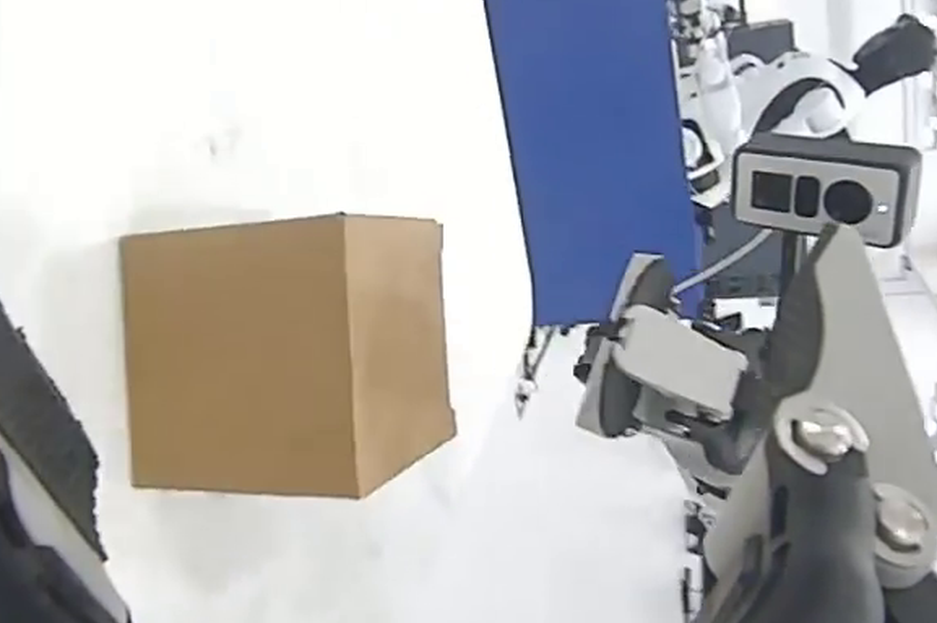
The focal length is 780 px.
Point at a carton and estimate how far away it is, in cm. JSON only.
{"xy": [283, 354], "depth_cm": 22.6}
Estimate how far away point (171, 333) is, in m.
0.237
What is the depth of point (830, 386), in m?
0.097
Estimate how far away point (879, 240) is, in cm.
29.2
